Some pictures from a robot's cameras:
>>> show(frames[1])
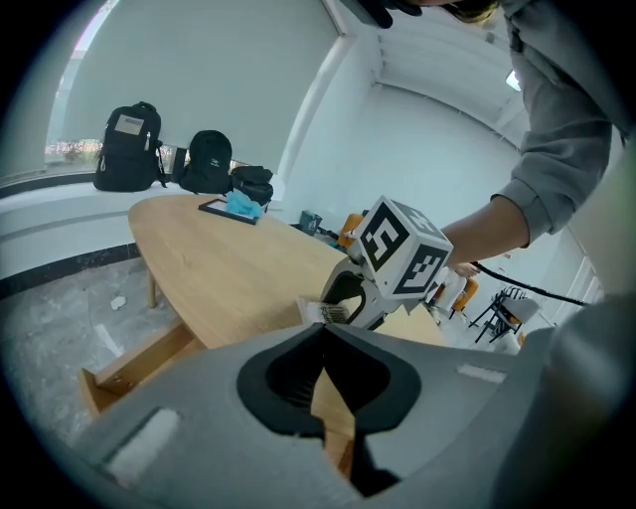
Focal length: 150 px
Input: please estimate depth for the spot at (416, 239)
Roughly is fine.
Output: The depth is 0.10 metres.
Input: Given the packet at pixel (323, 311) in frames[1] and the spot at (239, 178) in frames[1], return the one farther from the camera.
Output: The spot at (239, 178) in frames[1].
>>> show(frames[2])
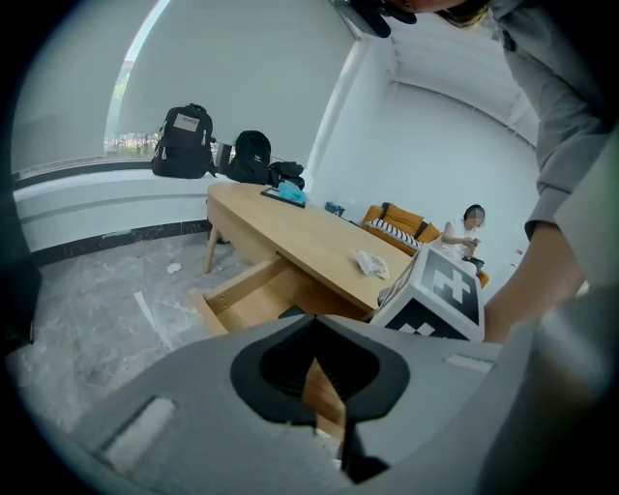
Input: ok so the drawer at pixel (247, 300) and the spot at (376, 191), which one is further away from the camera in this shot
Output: That would be the spot at (376, 191).
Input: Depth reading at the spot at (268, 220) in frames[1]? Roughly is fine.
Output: 0.59 metres or so.
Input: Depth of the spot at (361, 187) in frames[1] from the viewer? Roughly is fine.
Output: That's 2.18 metres.
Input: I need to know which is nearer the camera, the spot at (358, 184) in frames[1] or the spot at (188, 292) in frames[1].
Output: Looks like the spot at (188, 292) in frames[1].
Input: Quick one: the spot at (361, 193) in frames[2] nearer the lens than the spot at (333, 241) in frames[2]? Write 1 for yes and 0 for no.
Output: 0
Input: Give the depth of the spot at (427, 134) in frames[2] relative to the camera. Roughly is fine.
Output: It's about 1.57 metres away.
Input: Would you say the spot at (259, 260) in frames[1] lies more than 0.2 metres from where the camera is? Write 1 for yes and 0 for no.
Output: 1
